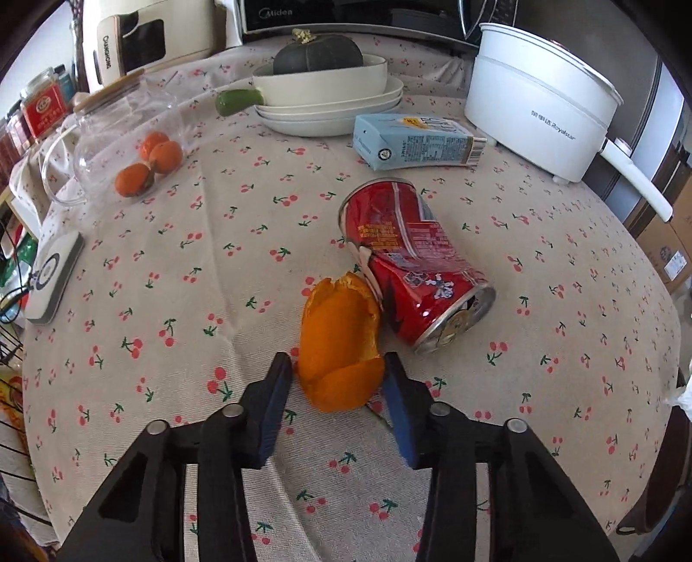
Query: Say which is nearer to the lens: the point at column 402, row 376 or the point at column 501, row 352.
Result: the point at column 402, row 376
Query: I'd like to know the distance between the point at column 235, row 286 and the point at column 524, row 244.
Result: ~20.5 cm
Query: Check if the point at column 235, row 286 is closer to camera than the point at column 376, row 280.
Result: no
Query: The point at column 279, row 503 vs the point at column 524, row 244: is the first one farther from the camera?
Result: no
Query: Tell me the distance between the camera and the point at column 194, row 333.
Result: ~12.8 cm
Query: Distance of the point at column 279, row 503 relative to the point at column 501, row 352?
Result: ~13.7 cm
